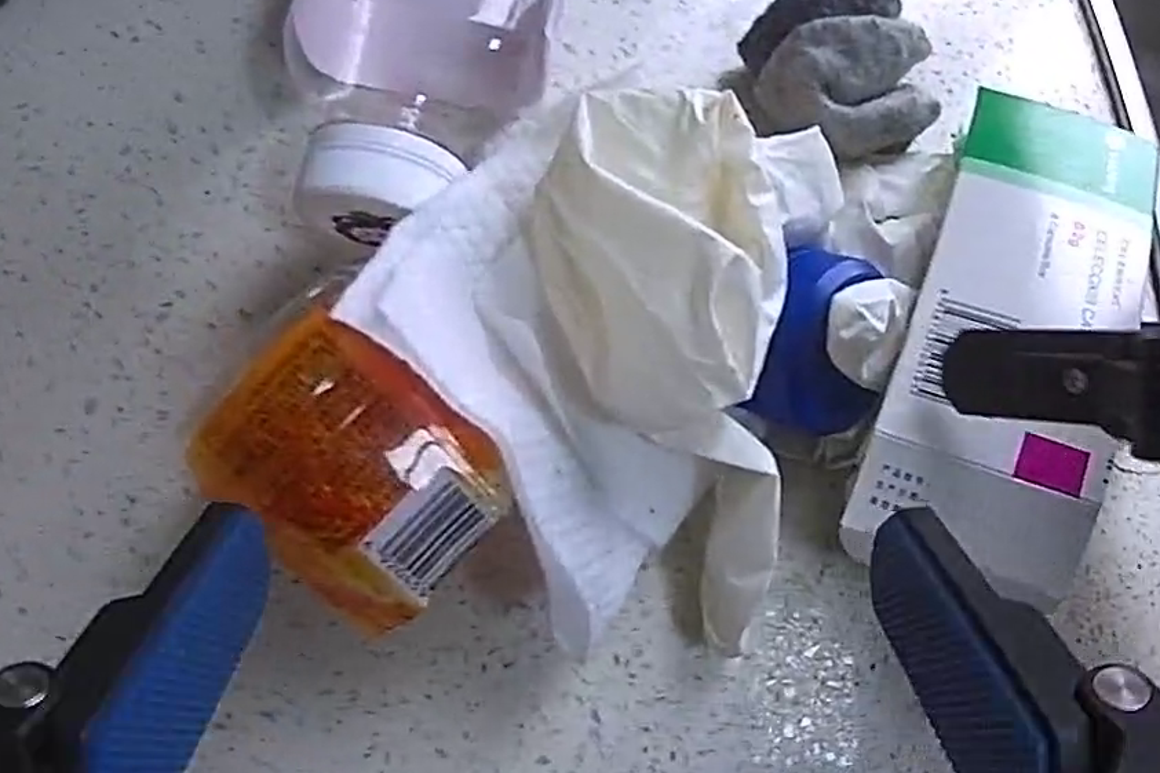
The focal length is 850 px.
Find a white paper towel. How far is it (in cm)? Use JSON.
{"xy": [470, 290], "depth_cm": 18.1}
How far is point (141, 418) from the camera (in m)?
0.206
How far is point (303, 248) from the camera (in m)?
0.227
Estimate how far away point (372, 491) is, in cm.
15.5
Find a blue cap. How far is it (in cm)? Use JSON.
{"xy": [808, 346], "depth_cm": 20.4}
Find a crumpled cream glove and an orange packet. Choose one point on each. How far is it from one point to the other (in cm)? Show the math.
Crumpled cream glove: at (661, 233), depth ≈ 17.0 cm
Orange packet: at (328, 459), depth ≈ 15.3 cm
Gap in the image plane ≈ 7.7 cm
Depth gap = 17.0 - 15.3 = 1.7 cm
Straight-line distance = sqrt(gap in the image plane^2 + depth gap^2) = sqrt(7.7^2 + 1.7^2) = 7.9 cm
